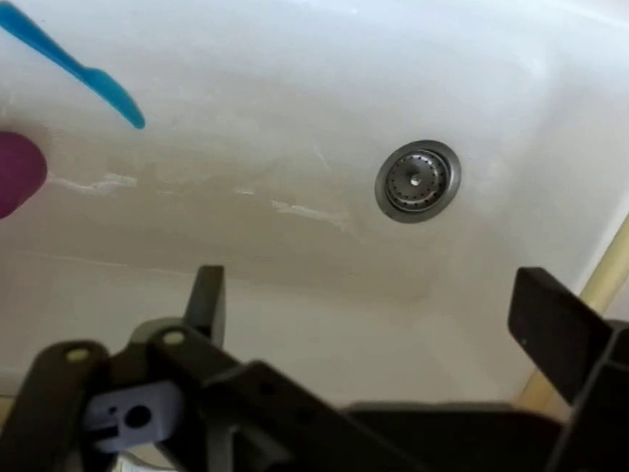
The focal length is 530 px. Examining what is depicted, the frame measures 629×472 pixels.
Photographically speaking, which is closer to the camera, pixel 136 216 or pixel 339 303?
pixel 136 216

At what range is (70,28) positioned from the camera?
19.69 inches

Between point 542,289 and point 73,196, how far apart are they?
0.546m

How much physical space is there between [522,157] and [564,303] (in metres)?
0.582

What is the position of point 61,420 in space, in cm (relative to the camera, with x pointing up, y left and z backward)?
(-3.1, 4.2, -8.6)

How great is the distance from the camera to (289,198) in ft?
2.130

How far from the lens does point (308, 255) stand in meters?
0.692

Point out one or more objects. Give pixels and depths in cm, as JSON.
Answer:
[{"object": "drain", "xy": [419, 180], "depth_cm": 68.8}]

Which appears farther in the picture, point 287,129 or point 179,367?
point 287,129

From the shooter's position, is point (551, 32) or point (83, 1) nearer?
point (83, 1)

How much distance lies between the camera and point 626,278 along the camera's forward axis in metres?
0.591

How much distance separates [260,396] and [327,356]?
58.8cm

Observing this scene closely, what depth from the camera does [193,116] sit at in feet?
1.876

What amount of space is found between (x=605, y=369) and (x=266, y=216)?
0.562 meters

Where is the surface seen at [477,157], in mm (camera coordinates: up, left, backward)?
(98, -201, -684)

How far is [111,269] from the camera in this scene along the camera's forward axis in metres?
0.624

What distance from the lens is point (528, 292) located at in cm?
15.7

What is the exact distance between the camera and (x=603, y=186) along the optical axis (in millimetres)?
589
